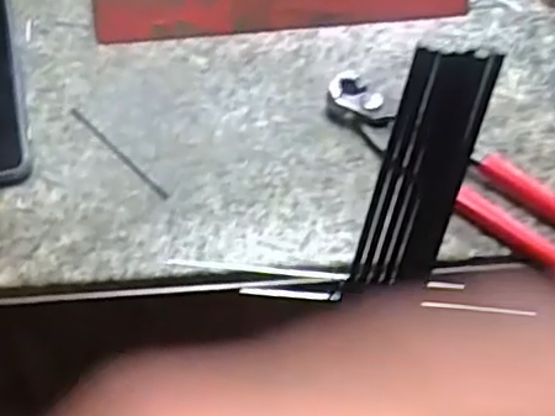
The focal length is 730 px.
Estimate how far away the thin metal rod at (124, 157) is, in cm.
42.4
